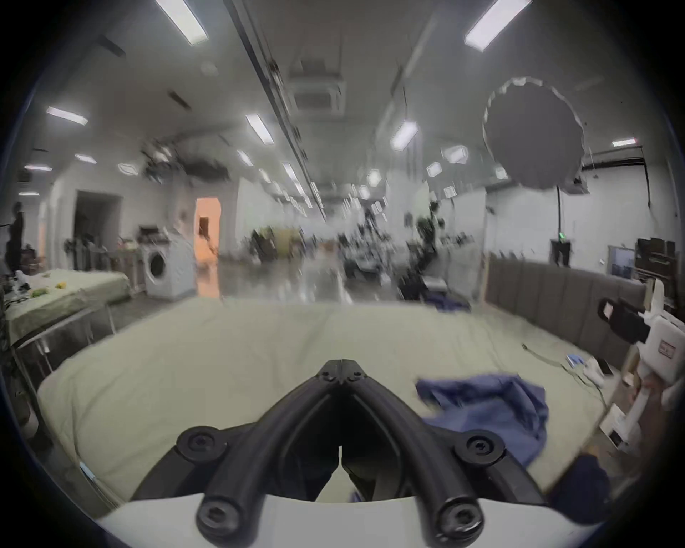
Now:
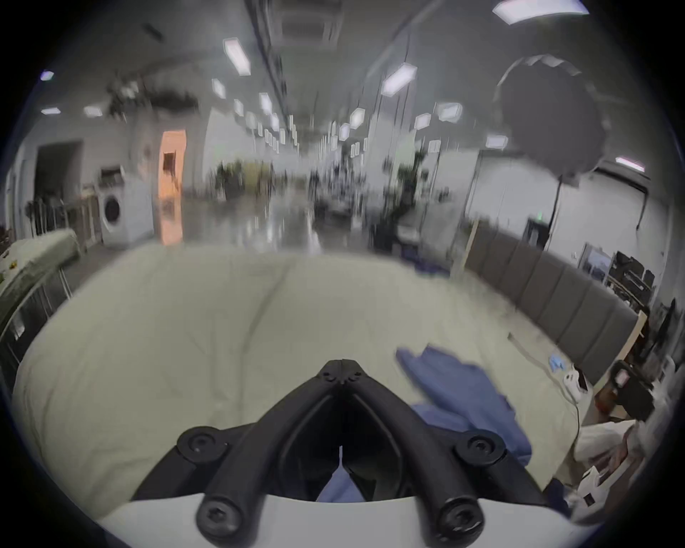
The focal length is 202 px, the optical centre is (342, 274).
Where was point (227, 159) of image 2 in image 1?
[259, 225]
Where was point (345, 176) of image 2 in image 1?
[370, 234]
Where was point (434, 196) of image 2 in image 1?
[454, 241]
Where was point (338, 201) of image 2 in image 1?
[366, 259]
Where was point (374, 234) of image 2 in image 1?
[402, 287]
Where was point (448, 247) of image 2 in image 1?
[474, 289]
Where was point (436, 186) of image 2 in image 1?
[455, 231]
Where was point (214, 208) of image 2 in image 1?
[249, 271]
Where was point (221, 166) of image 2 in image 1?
[254, 232]
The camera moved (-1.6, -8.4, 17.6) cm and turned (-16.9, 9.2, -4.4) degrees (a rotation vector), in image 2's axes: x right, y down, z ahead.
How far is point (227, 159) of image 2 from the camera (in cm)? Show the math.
In image 1: (259, 225)
Lens distortion: too large to triangulate
Depth ≈ 530.5 cm
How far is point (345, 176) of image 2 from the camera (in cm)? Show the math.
In image 1: (370, 234)
Lens distortion: too large to triangulate
Depth ≈ 390.2 cm
